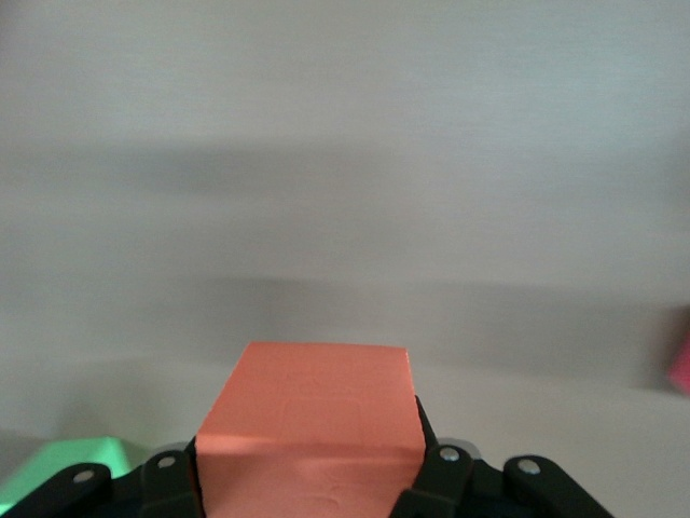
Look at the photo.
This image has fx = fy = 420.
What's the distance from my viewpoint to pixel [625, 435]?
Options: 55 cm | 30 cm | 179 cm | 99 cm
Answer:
30 cm
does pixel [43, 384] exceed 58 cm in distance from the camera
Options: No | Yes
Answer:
No
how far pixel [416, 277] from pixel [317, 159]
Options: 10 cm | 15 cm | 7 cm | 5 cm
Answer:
10 cm
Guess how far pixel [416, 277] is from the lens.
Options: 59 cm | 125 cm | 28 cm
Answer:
28 cm
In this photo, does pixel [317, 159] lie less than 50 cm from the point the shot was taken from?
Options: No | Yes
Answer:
Yes
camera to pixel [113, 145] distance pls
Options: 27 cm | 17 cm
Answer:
27 cm
